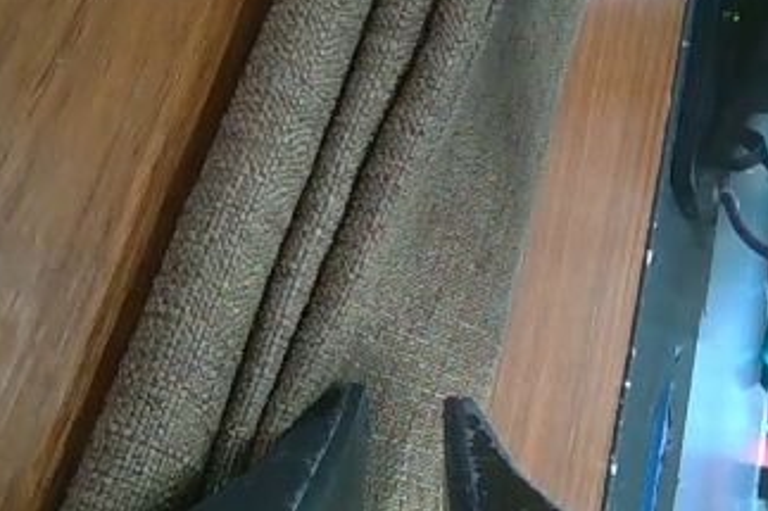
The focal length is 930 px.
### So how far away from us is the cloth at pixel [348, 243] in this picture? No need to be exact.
~14 centimeters.

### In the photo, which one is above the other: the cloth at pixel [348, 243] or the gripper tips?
The cloth at pixel [348, 243].

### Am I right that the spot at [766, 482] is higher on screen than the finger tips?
No.

